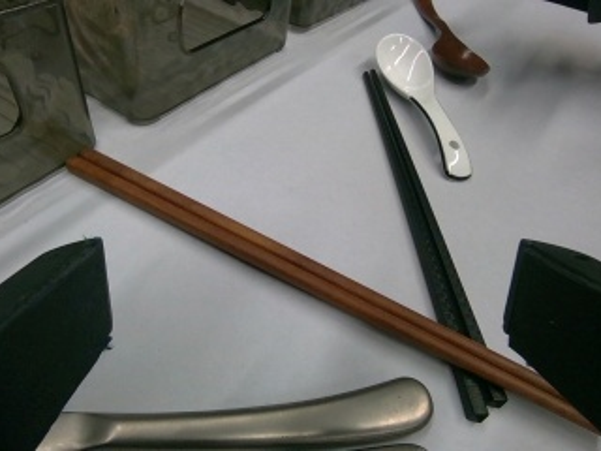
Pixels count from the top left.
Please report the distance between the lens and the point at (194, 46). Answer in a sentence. The point at (194, 46) appears at a camera distance of 22.8 centimeters.
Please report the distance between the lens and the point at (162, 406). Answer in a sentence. The point at (162, 406) appears at a camera distance of 13.4 centimeters.
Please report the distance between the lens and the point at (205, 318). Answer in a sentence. The point at (205, 318) appears at a camera distance of 15.8 centimeters.
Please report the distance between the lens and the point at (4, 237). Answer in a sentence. The point at (4, 237) appears at a camera distance of 16.4 centimeters.
